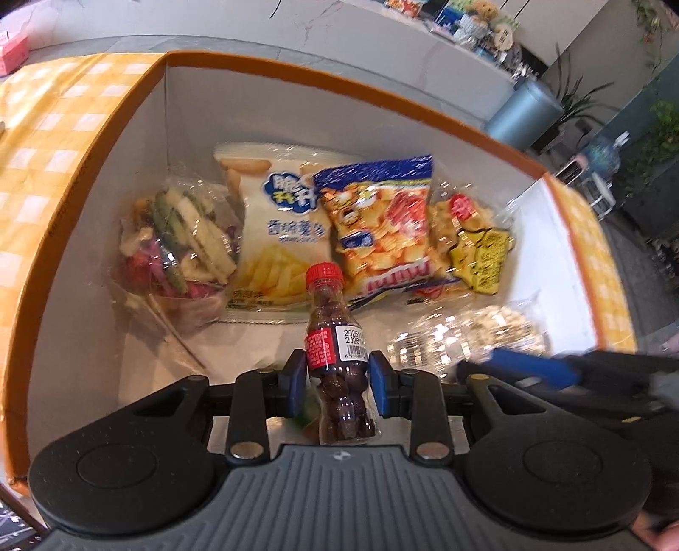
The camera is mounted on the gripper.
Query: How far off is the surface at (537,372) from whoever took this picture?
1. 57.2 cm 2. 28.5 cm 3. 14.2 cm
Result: 3. 14.2 cm
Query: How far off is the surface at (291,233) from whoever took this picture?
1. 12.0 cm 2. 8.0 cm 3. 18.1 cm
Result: 3. 18.1 cm
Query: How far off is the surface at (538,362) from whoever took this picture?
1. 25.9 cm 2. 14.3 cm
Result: 2. 14.3 cm
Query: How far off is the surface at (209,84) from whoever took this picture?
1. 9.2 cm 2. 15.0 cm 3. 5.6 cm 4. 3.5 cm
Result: 2. 15.0 cm
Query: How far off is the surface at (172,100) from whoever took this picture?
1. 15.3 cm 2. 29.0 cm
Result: 1. 15.3 cm
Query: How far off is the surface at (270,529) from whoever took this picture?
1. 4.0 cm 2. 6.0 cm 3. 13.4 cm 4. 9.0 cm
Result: 1. 4.0 cm
